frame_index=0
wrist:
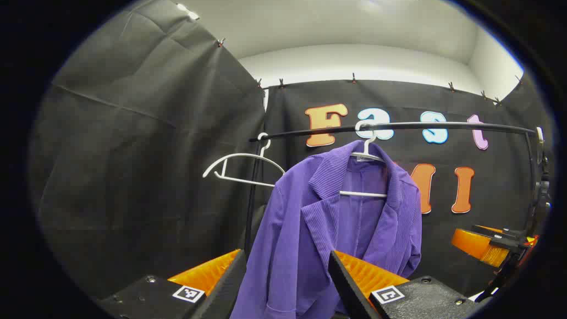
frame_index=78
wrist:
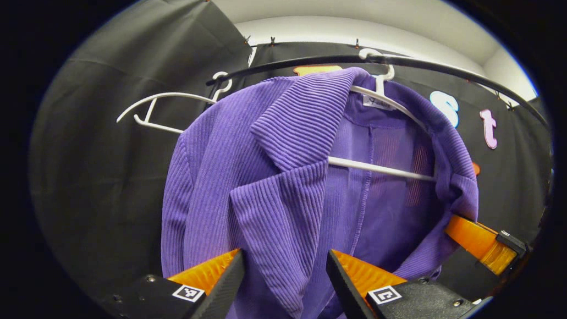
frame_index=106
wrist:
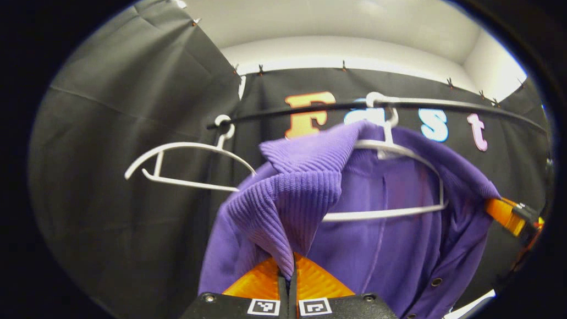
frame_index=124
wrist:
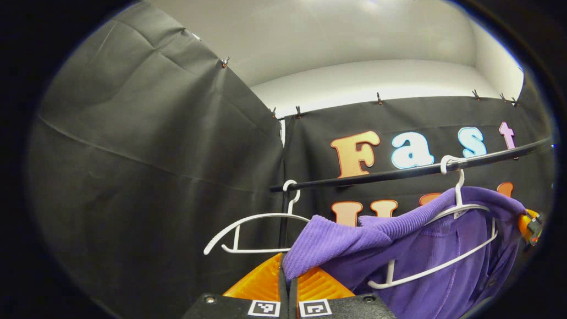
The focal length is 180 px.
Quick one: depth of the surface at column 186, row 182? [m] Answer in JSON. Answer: {"estimate_m": 0.456}
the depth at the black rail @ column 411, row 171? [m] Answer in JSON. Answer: {"estimate_m": 0.228}
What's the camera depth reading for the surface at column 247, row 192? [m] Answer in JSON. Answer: {"estimate_m": 0.706}
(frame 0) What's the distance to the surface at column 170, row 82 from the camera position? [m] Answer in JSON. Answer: {"estimate_m": 0.485}
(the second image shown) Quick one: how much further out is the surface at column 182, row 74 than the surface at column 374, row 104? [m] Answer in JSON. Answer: {"estimate_m": 0.346}
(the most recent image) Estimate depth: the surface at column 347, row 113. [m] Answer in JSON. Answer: {"estimate_m": 1.000}
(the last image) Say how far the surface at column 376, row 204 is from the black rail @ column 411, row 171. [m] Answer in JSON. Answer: {"estimate_m": 0.576}
